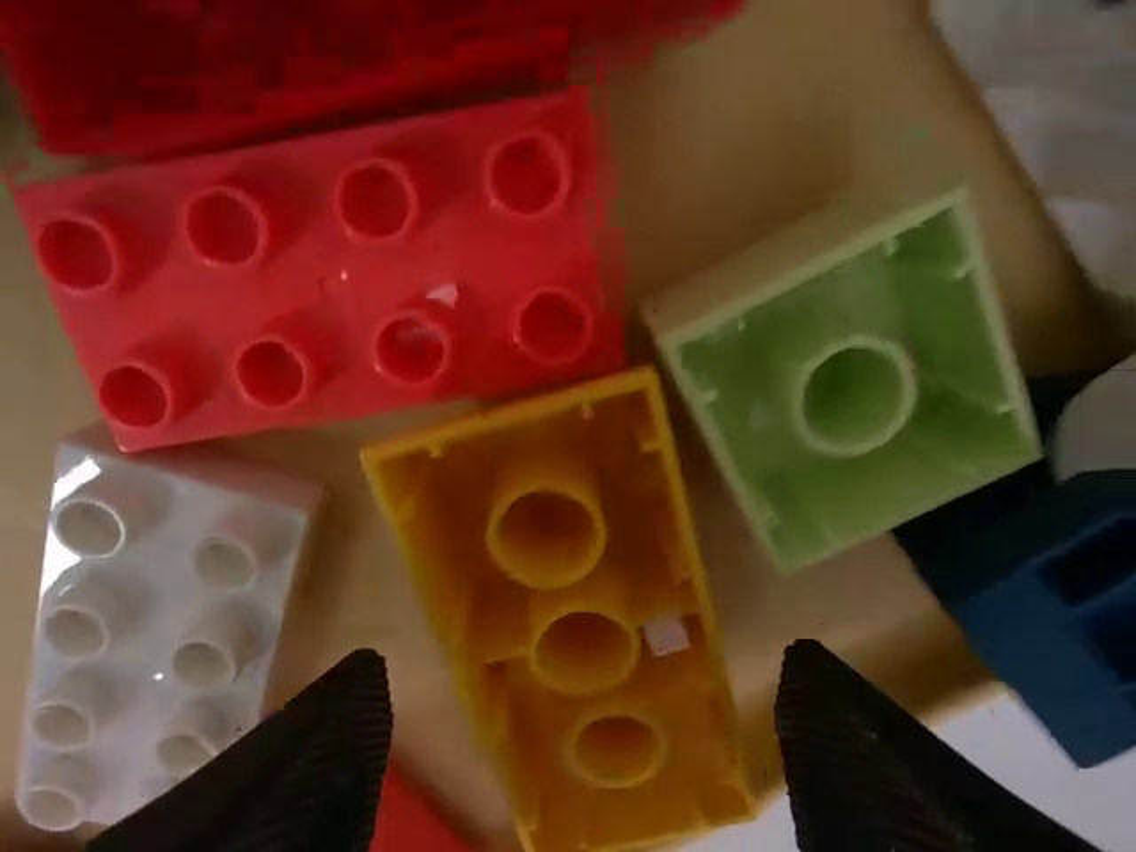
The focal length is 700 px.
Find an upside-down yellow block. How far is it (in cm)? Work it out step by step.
Location: (606, 646)
Edge pixels: (451, 658), (707, 590)
Size in pixels = √((707 − 451)² + (658 − 590)²) = 265 px
True size ≈ 3.2 cm
Depth = focal length × true size ÷ size in pixels = 700 × 3.2 ÷ 265 = 8.5 cm
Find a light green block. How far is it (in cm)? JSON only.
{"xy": [856, 380], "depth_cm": 7.9}
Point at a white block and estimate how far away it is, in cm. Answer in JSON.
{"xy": [151, 620], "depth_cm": 9.5}
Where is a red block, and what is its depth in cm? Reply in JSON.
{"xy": [339, 268], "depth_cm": 7.8}
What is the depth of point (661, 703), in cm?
9.0
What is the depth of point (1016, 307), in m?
0.093
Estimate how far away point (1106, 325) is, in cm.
9.4
